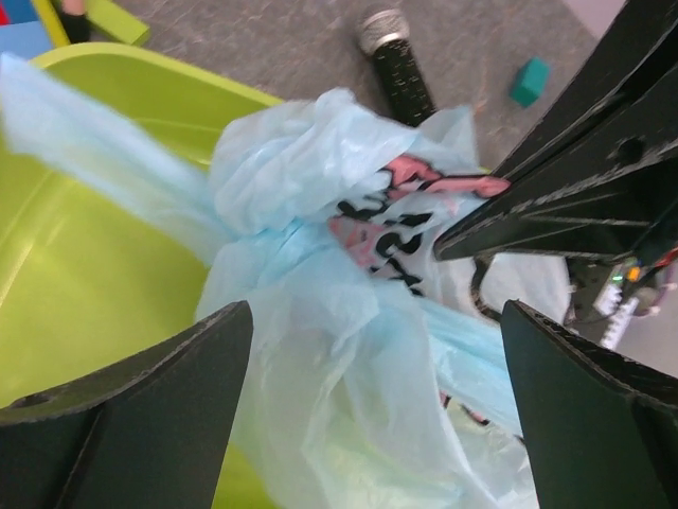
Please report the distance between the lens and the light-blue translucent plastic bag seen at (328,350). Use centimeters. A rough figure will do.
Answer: 18 cm.
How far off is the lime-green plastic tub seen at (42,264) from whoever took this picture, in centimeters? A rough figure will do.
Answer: 33 cm, roughly.
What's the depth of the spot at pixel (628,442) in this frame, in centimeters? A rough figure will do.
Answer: 7 cm from the camera.
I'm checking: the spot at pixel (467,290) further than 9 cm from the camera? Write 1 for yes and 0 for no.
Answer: 1
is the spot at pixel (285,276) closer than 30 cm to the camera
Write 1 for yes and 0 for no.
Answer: 1
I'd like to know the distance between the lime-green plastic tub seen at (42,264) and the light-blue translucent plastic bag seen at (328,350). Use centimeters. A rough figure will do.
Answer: Roughly 25 cm in a straight line.
